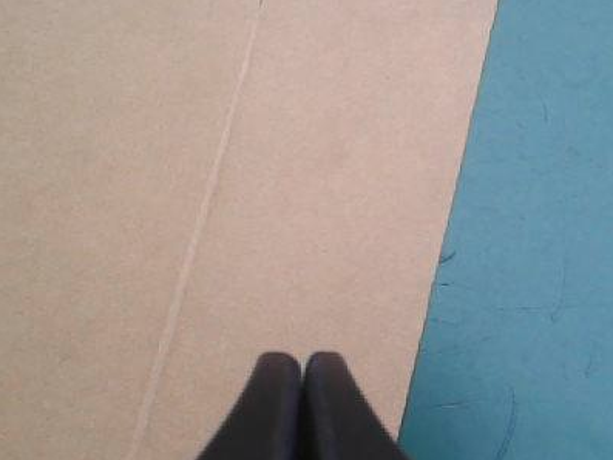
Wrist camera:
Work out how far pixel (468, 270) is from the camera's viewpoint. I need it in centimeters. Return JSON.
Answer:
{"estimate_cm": 30.6}
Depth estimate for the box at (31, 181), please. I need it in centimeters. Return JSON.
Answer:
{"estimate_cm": 32.5}
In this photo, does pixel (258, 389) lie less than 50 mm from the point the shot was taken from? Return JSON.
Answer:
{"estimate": false}
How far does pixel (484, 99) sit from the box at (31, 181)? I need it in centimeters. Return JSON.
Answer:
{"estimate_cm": 19.5}
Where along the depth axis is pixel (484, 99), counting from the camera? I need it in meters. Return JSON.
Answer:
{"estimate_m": 0.320}
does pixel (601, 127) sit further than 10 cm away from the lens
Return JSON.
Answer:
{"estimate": true}
